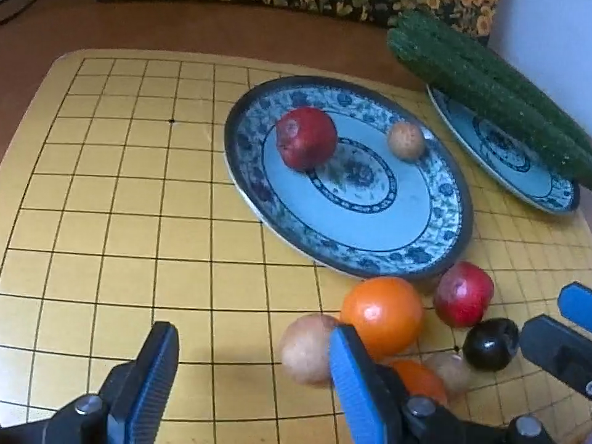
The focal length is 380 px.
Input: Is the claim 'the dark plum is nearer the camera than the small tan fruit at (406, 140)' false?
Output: no
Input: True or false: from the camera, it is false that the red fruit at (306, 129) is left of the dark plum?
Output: false
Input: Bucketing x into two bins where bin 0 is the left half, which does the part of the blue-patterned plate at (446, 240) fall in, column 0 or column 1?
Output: column 1
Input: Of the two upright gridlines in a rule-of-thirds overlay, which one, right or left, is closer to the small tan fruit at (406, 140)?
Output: right
